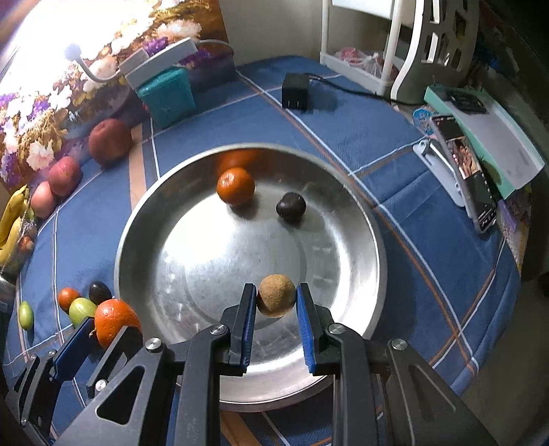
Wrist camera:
Query: Find the distance between point x=394, y=97 and the camera. Roughly is fine. Tell me briefly.
Result: Roughly 0.27 m from the viewpoint.
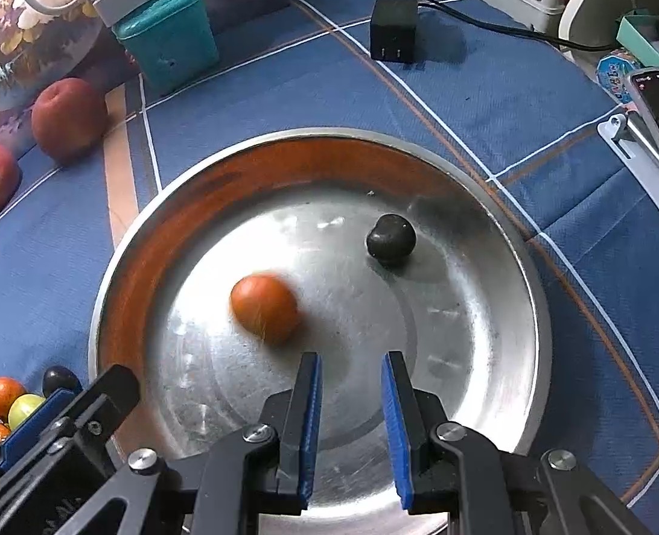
Query: Find the distance between point x=124, y=169 and the camera. Roughly is fine. Tell me briefly.
Result: Roughly 0.26 m from the viewpoint.
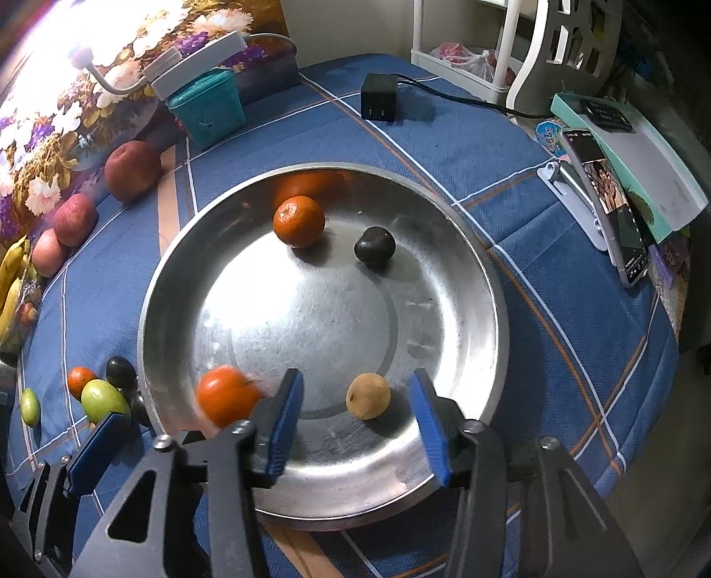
Query: Find the distance between point x=308, y=259 and the camera. Roughly is fine. Tell me briefly.
Result: Roughly 0.19 m from the viewpoint.
